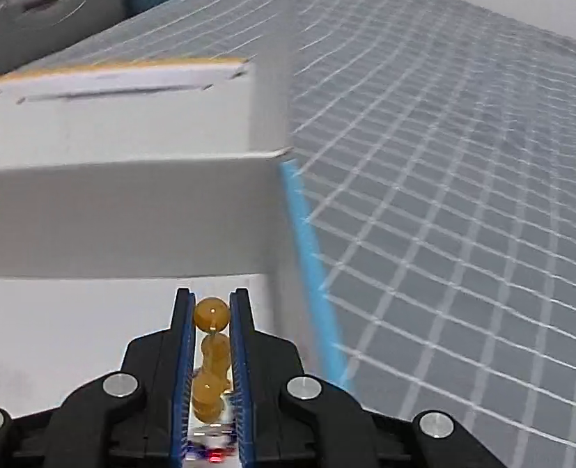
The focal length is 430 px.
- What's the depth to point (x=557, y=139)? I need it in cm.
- That's 61.5 cm.
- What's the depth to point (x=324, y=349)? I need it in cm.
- That's 18.7 cm.
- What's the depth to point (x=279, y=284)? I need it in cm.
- That's 32.1 cm.
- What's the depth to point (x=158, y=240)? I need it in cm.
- That's 31.1 cm.
